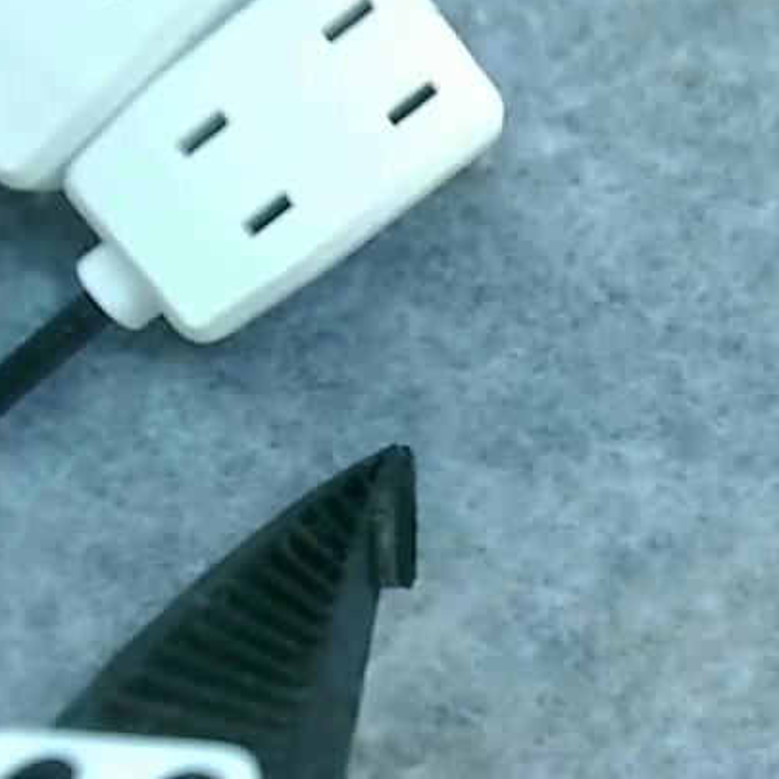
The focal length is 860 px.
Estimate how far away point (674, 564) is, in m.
0.126
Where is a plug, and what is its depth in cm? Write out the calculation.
Location: (337, 100)
Edge pixels: (89, 292), (442, 17)
Apparent size = sqrt((442 - 89)**2 + (292 - 17)**2) = 447 px
True size ~ 5.6 cm
Distance from the camera = focal length * true size / apparent size = 860 * 5.6 / 447 = 10.8 cm
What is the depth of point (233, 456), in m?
0.122
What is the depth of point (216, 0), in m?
0.099
